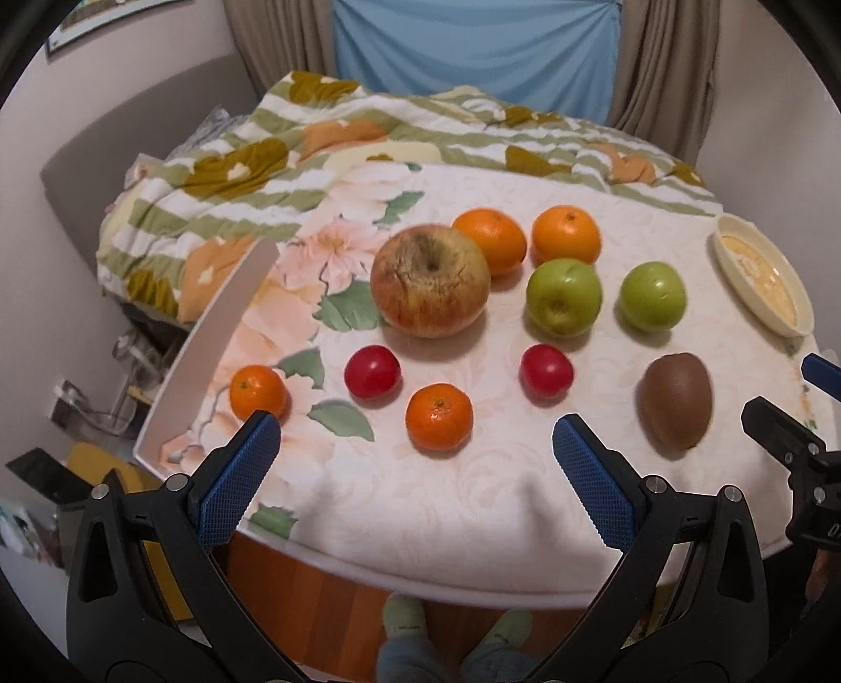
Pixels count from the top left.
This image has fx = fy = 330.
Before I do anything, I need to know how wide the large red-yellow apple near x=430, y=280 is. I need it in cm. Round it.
Looks like 7 cm.

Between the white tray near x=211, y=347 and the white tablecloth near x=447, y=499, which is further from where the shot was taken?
That's the white tray.

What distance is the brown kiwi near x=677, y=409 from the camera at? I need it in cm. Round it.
Roughly 14 cm from the viewpoint.

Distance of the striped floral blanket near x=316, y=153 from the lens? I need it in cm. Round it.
It's 77 cm away.

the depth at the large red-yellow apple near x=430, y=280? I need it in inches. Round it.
7 in.

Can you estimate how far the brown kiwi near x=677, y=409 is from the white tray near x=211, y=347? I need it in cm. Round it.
My estimate is 30 cm.

